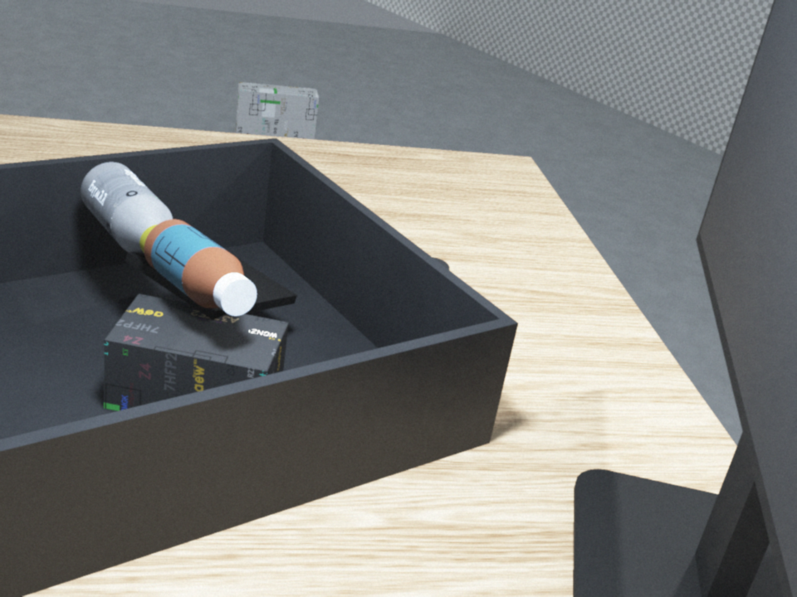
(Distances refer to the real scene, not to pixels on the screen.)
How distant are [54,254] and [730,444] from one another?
658mm

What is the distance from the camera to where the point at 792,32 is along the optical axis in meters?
0.75

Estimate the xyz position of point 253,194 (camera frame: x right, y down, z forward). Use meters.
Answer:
(-0.154, -0.111, 1.076)

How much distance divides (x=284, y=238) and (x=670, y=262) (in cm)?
244.4

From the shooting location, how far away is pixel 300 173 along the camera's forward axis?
1.02 metres

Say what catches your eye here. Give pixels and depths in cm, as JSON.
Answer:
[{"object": "bottle", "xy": [199, 267], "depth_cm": 77.6}]

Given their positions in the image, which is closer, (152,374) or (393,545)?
(393,545)

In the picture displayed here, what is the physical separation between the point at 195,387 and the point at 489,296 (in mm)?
397

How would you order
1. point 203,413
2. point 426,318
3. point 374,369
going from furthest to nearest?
point 426,318 > point 374,369 > point 203,413

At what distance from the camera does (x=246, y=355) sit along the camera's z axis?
79.3 cm

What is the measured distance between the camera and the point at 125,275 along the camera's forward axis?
3.299 ft

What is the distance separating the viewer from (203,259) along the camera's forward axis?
2.553ft

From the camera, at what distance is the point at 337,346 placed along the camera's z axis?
0.95 m

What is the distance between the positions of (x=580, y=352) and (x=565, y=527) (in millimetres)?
270

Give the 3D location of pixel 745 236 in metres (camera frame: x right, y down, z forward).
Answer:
(0.262, -0.047, 0.763)

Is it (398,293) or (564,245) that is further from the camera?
(564,245)

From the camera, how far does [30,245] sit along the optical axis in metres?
0.96

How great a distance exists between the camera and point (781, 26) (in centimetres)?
78.8
